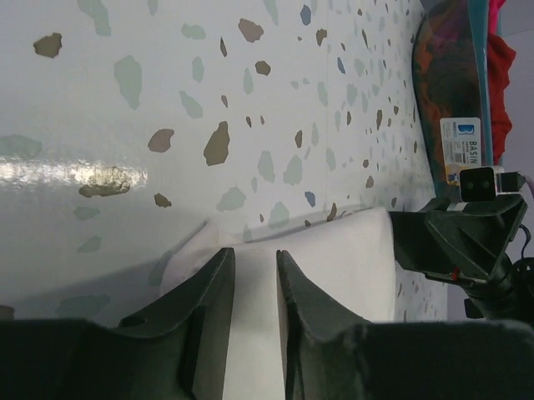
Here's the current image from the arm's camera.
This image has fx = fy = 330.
- Is the target, the white cloth at (x=345, y=253), left or right of where the fingers are?
= right
- The white cloth at (x=345, y=253): how far in front of the fingers, along the direction the hand points, in mm? Leave out the unit.
= 49
